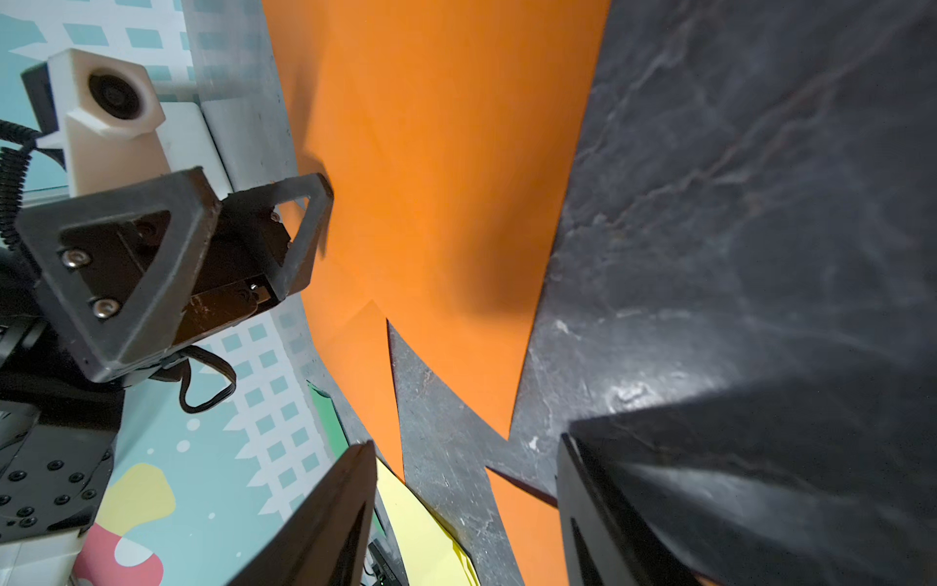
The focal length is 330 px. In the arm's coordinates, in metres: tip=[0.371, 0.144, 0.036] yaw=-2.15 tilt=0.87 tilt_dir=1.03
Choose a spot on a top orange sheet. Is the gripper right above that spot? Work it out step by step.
Top orange sheet: pixel (437, 94)
Spot straight below the gripper: (523, 419)
Gap right in the picture: about -0.038 m
Gap up in the picture: about 0.090 m
Picture right, in the arm's axes = (cos(yaw), sin(yaw)) = (cos(-2.15), sin(-2.15)) = (-0.547, -0.837)
Picture up, in the arm's axes = (-sin(yaw), cos(yaw)) = (0.837, -0.547)
Move = gap right * picture right + gap up * picture up = -0.038 * (-0.547, -0.837) + 0.090 * (0.837, -0.547) = (0.096, -0.017) m
Target = tip + move = (0.371, 0.144) + (0.096, -0.017) = (0.467, 0.127) m
Length of the move = sqrt(0.096^2 + (-0.017)^2) = 0.097 m
Lined up (within 0.02 m)? 0.097 >= 0.02, so no
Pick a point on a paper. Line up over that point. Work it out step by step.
Paper: pixel (437, 546)
Spot straight below the gripper: (523, 419)
Gap right in the picture: about -0.060 m
Gap up in the picture: about -0.179 m
Picture right, in the arm's axes = (cos(yaw), sin(yaw)) = (cos(-2.15), sin(-2.15)) = (-0.547, -0.837)
Picture up, in the arm's axes = (-sin(yaw), cos(yaw)) = (0.837, -0.547)
Move = gap right * picture right + gap up * picture up = -0.060 * (-0.547, -0.837) + (-0.179) * (0.837, -0.547) = (-0.117, 0.148) m
Target = tip + move = (0.371, 0.144) + (-0.117, 0.148) = (0.254, 0.292) m
Length of the move = sqrt((-0.117)^2 + 0.148^2) = 0.189 m
Lined up to begin with (within 0.02 m)? 0.189 >= 0.02, so no
